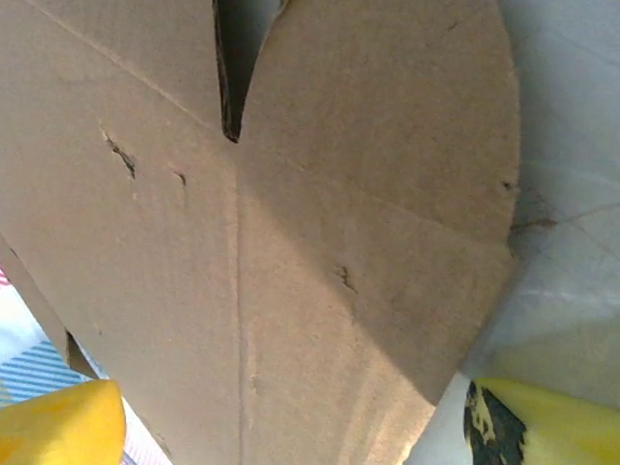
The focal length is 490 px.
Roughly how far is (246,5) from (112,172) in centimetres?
8.8

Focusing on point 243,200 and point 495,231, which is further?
point 243,200

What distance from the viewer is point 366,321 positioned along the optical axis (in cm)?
10.1

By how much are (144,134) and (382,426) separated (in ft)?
0.316

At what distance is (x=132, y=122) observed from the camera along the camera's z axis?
0.133 m

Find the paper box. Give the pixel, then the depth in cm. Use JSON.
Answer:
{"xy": [266, 168], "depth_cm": 10.0}

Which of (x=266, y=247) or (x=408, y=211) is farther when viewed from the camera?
(x=266, y=247)

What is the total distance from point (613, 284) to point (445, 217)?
0.024m

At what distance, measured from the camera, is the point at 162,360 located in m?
0.212

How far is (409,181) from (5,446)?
0.239 ft

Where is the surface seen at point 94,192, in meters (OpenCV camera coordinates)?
(-0.082, -0.015, 0.181)

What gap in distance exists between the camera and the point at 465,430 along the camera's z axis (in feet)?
0.319

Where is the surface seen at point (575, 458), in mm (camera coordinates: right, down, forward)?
(34, 29, 65)

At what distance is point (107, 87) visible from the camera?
13.4cm

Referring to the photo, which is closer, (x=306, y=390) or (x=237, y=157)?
(x=237, y=157)

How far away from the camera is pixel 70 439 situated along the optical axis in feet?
0.238

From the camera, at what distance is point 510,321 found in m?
0.083

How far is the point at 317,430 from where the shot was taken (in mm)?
138
